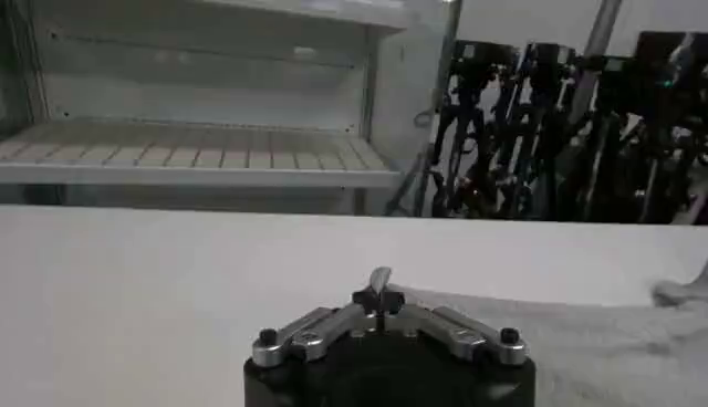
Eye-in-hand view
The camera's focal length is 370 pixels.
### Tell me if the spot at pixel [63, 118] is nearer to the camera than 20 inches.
no

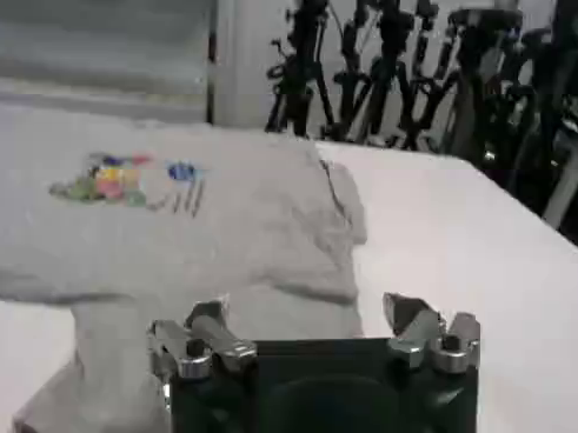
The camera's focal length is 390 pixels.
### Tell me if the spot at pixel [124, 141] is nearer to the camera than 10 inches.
no

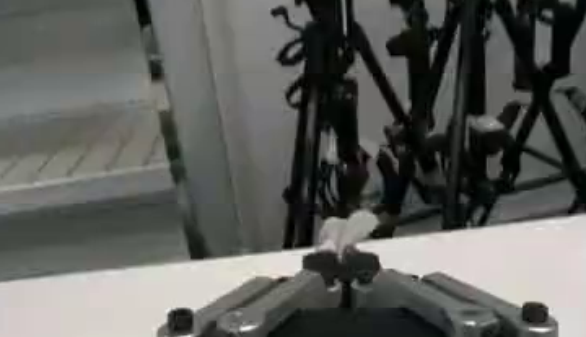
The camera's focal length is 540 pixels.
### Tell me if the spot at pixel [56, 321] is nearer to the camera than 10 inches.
no

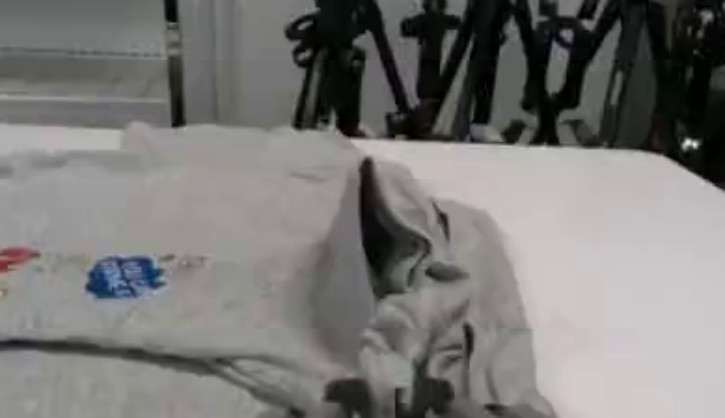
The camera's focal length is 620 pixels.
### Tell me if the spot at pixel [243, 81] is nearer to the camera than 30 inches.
no

